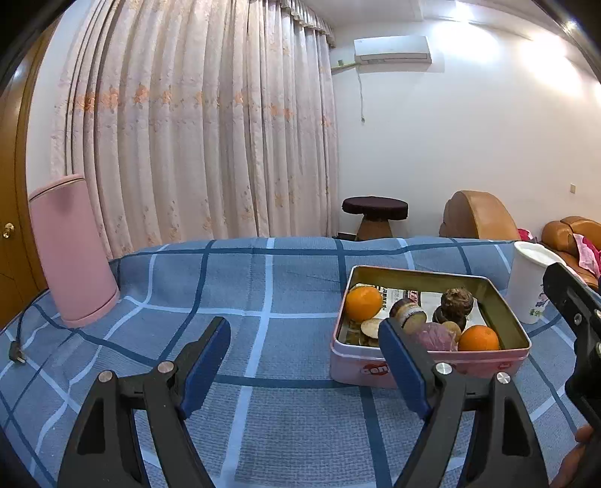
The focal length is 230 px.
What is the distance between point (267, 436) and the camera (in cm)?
13.6

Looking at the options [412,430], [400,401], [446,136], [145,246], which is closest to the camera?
[412,430]

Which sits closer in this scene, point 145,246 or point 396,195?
point 145,246

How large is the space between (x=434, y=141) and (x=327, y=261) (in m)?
2.34

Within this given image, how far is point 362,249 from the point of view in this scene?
1.128 ft

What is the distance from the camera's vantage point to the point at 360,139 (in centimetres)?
223.9

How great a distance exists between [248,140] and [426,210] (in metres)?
1.90

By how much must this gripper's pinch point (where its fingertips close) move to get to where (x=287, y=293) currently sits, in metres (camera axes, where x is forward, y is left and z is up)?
(0.186, 0.021, -0.013)

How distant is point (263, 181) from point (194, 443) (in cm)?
150.9

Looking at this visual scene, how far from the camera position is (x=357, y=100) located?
204.7 cm

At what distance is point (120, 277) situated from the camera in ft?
1.13

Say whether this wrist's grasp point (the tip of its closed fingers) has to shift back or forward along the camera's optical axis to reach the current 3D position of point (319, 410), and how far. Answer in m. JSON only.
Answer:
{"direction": "forward", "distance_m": 0.030}

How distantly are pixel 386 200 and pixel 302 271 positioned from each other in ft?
6.74

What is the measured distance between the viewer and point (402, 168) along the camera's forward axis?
84.65 inches

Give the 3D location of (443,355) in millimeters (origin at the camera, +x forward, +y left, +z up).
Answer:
(147, -111, -77)

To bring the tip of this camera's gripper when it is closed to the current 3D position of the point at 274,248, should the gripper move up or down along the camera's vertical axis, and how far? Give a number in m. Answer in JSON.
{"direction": "up", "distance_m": 0.050}

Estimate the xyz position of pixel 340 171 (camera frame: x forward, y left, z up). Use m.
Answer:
(2.487, -0.425, 0.996)

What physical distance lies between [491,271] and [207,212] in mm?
1239

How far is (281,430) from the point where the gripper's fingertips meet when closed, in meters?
0.10

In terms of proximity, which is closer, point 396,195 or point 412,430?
point 412,430

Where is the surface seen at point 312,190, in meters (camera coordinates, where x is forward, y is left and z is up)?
(2.106, -0.092, 0.639)

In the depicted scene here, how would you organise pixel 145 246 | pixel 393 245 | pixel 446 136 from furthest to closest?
1. pixel 446 136
2. pixel 145 246
3. pixel 393 245

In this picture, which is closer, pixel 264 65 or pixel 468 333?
pixel 468 333

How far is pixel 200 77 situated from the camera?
85.6cm

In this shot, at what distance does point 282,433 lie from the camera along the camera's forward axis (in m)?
0.14

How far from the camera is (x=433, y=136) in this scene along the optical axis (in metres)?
1.84

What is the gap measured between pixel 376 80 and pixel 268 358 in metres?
2.73
